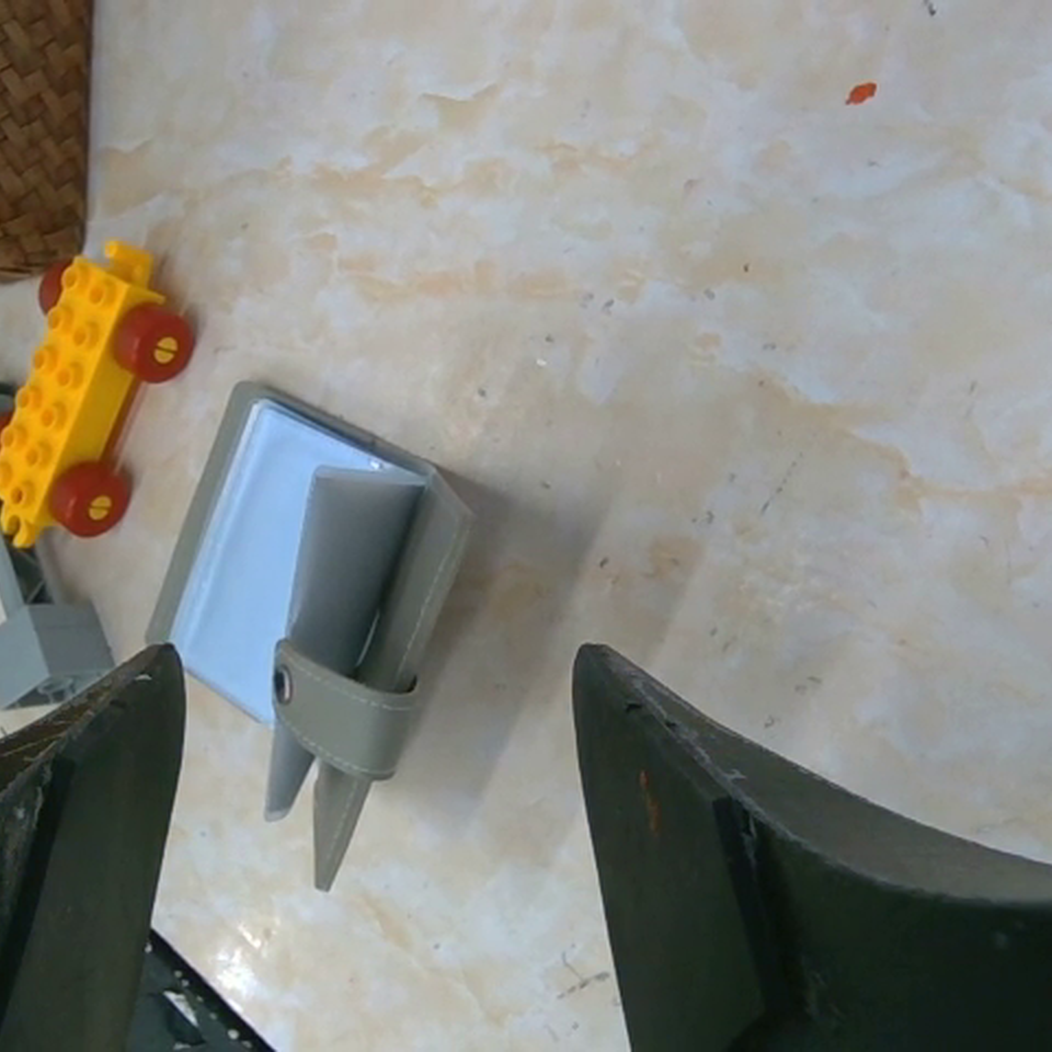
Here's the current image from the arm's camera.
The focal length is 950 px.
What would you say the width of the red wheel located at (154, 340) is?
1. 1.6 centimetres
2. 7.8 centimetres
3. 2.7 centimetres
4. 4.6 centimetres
3

